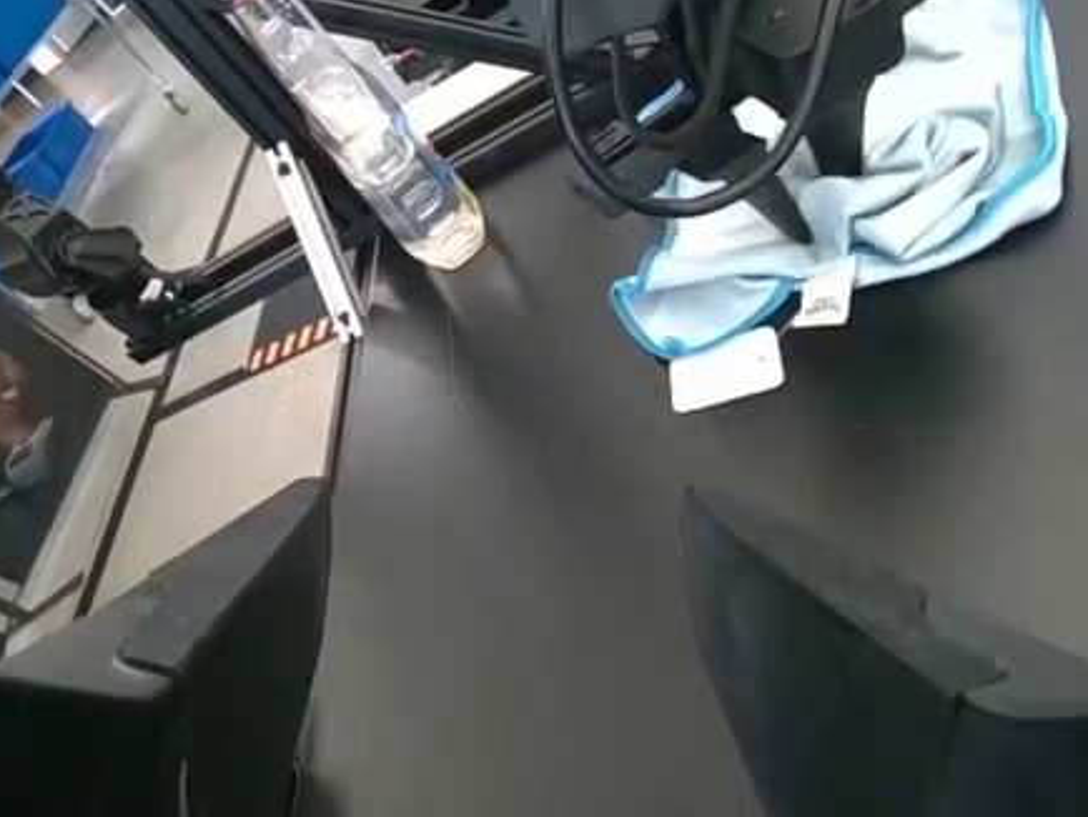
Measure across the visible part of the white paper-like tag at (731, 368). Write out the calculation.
Actual size ≈ 5.0 cm
Edges: (672, 385), (781, 354)
Apparent size = √((781 − 672)² + (385 − 354)²) = 113 px
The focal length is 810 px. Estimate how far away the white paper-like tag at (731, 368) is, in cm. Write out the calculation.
Depth = focal length × actual size / apparent size = 810 × 5.0 / 113 = 35.8 cm
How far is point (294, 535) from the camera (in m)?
0.085
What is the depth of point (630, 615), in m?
0.332
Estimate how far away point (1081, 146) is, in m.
0.339
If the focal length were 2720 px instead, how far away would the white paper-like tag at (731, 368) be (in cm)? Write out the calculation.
Depth = focal length × actual size / apparent size = 2720 × 5.0 / 113 = 120.4 cm
